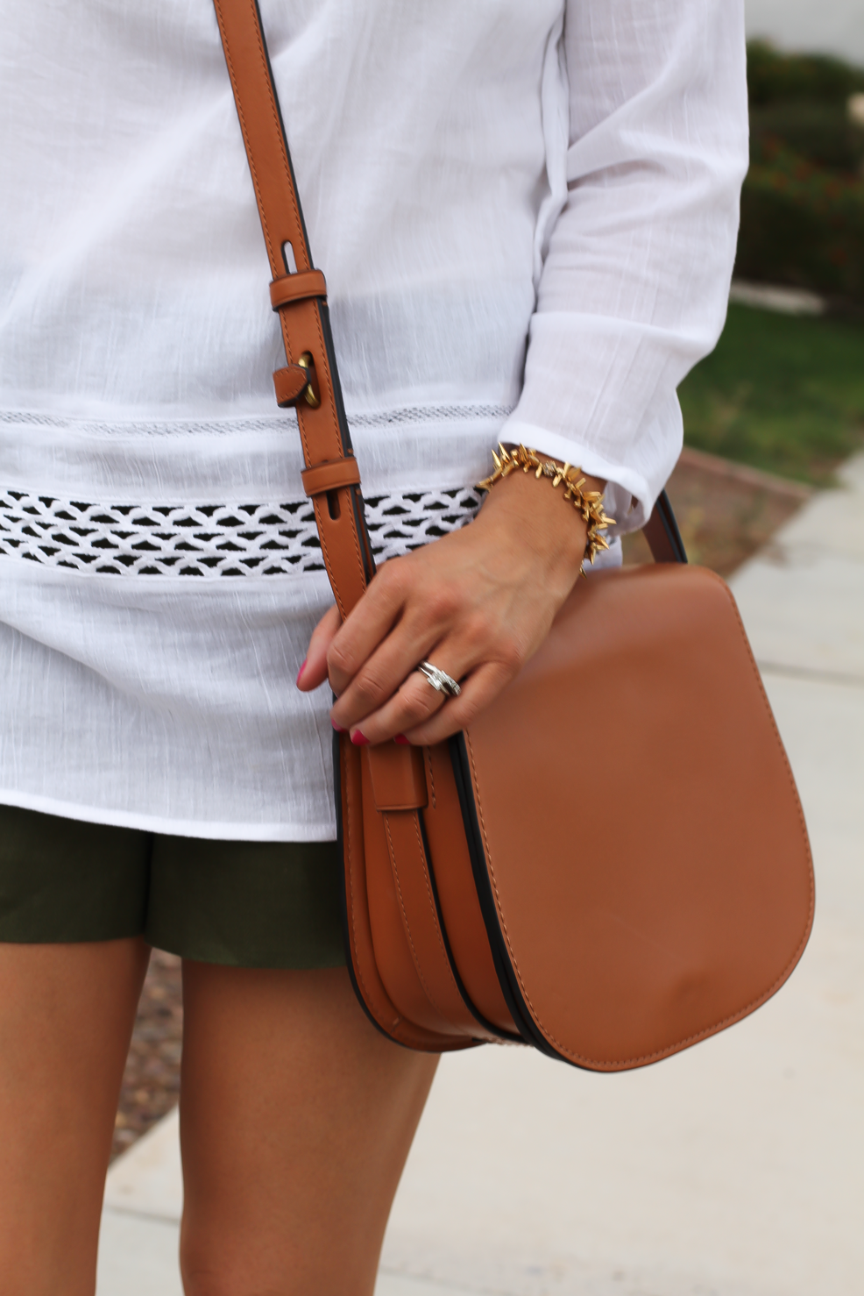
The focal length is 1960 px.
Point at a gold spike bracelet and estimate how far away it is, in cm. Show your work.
Pixel: (570, 491)
Opposite edges: (498, 447), (608, 541)
Size in the image = √((608 − 498)² + (541 − 447)²) = 145 px
True size ≈ 6.8 cm
Distance = focal length × true size ÷ size in the image = 1960 × 6.8 ÷ 145 = 91.9 cm
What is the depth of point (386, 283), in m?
0.908
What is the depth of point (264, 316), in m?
0.887
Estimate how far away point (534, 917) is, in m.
0.904
